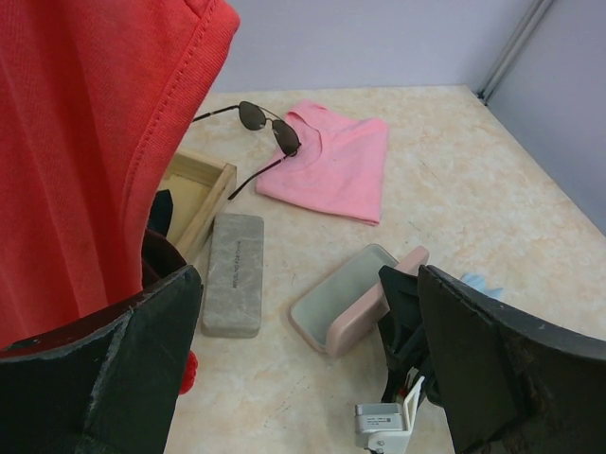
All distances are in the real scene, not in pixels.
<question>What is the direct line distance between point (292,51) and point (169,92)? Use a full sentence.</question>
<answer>The actual distance between point (292,51) and point (169,92) is close to 26.2 inches.</answer>
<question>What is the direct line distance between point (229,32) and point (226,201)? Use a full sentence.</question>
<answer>The actual distance between point (229,32) and point (226,201) is close to 17.6 inches.</answer>
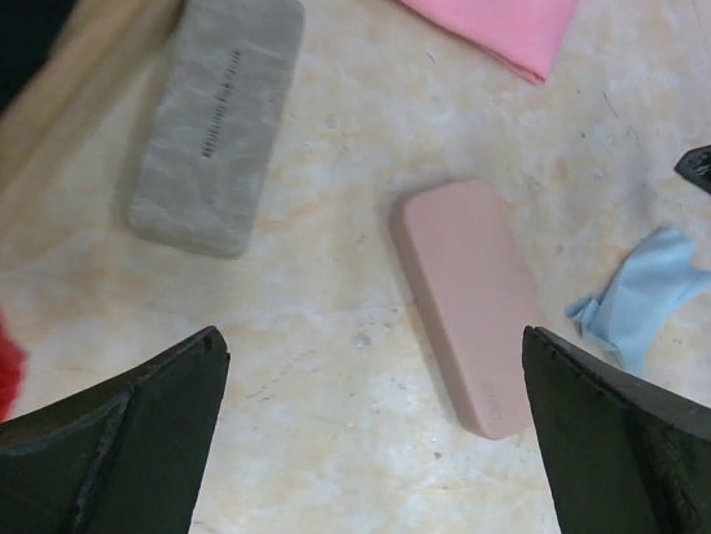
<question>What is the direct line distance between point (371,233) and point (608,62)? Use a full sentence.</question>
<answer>The actual distance between point (371,233) and point (608,62) is close to 9.7 inches.</answer>
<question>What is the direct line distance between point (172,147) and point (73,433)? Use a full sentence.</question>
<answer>The actual distance between point (172,147) and point (73,433) is close to 9.0 inches.</answer>
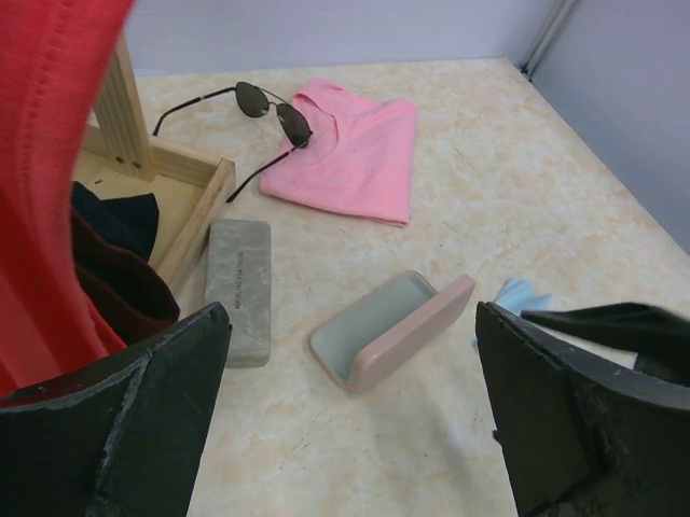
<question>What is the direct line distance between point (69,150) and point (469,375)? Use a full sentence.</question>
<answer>The actual distance between point (69,150) and point (469,375) is close to 17.7 inches.</answer>
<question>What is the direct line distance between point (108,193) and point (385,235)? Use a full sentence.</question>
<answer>The actual distance between point (108,193) and point (385,235) is close to 13.2 inches.</answer>
